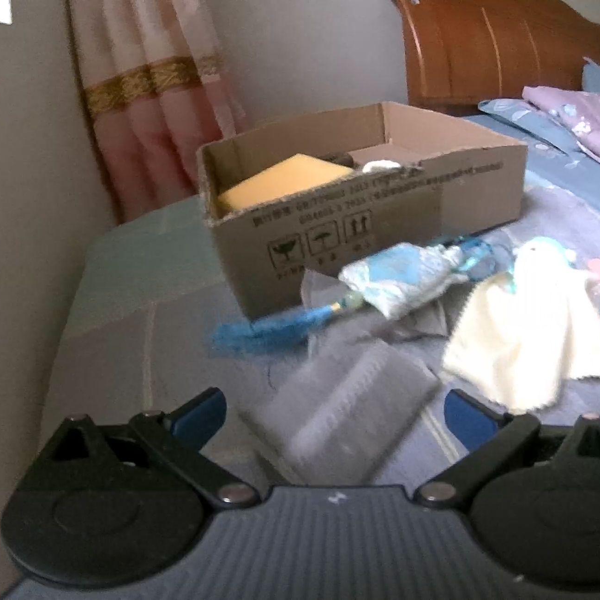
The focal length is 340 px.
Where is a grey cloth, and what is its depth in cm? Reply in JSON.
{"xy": [341, 413], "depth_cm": 14.4}
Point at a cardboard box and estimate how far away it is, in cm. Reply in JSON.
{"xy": [459, 180], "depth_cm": 22.2}
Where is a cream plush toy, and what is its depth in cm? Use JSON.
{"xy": [516, 345], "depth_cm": 16.8}
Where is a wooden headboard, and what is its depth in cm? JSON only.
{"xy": [467, 51], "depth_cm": 87.6}
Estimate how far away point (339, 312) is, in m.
0.188
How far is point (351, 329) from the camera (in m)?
0.184
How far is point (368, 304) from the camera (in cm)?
18.8
